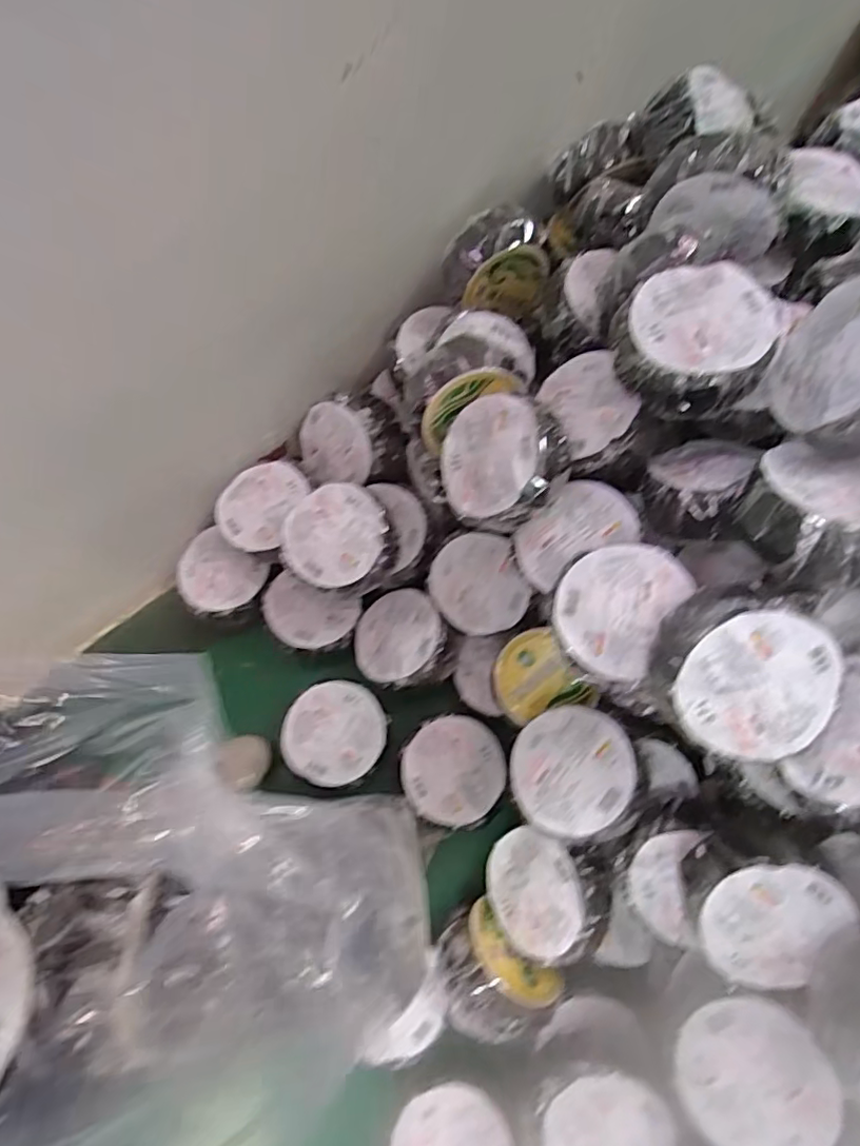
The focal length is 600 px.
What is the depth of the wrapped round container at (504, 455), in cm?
80.5
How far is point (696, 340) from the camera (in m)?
0.680
